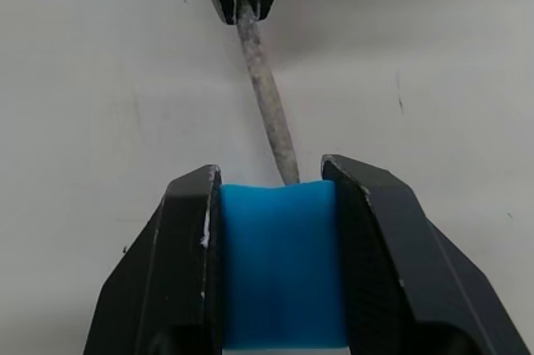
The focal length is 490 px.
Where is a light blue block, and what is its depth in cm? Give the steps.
Location: (281, 263)
Opposite edges: (281, 187), (285, 347)
Size in the image = sqrt((285 - 281)^2 + (347 - 187)^2) = 160 px
Physical size ≈ 2.7 cm
Distance = focal length * physical size / size in the image = 490 * 2.7 / 160 = 8.3 cm
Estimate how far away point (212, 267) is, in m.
0.068
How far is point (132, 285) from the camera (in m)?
0.066
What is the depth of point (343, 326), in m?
0.080
